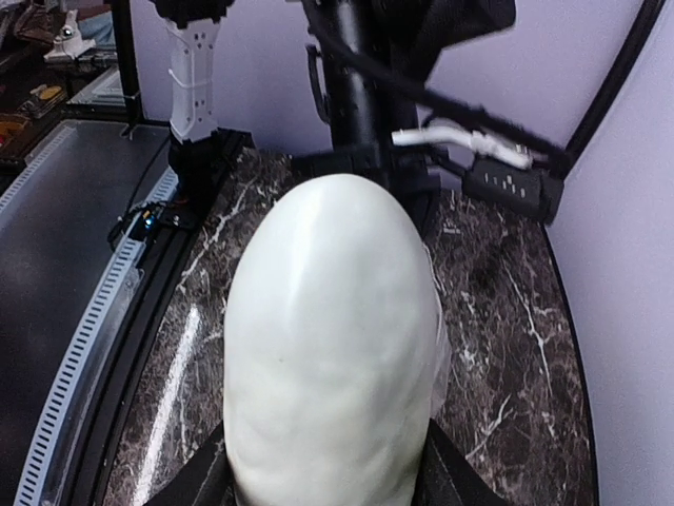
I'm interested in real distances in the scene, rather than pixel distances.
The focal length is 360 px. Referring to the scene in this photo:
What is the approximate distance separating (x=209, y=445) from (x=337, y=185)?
0.070 metres

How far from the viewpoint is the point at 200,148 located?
0.524m

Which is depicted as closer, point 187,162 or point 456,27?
point 456,27

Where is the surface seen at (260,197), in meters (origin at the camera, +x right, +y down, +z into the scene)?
(-0.124, -0.104, 0.658)

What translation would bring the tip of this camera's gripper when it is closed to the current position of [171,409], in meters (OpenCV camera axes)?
(-0.199, 0.146, 0.307)

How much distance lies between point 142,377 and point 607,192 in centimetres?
87.0

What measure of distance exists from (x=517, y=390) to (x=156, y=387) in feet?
1.737

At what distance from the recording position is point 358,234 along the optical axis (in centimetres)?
6.8

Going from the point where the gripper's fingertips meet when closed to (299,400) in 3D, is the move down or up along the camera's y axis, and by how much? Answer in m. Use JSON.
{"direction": "up", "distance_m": 0.025}

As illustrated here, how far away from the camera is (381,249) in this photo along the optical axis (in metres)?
0.069

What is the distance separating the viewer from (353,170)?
0.595 feet

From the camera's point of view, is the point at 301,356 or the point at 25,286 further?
the point at 25,286

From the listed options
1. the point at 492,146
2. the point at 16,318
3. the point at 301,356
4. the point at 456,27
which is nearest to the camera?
the point at 301,356

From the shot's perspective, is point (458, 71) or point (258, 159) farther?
point (258, 159)

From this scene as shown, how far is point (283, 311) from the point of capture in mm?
64

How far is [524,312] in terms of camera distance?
58.2cm

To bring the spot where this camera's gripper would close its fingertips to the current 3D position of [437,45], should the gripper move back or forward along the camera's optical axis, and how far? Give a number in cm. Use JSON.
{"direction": "forward", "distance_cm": 6.2}

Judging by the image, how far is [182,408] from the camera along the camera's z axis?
0.406 metres

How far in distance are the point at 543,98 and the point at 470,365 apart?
0.565 meters

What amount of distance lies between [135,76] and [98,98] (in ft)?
0.822

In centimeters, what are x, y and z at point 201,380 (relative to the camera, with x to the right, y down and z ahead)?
(-16.4, 16.5, 43.4)

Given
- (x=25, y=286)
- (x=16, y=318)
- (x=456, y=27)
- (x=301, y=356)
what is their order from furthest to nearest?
(x=25, y=286), (x=16, y=318), (x=456, y=27), (x=301, y=356)

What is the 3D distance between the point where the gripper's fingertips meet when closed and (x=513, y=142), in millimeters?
152

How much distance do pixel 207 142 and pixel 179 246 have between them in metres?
0.173

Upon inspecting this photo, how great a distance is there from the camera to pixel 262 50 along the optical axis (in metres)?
0.632

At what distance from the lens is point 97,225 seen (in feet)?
1.819

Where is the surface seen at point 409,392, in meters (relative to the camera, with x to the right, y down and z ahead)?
(0.017, 0.029, 0.071)
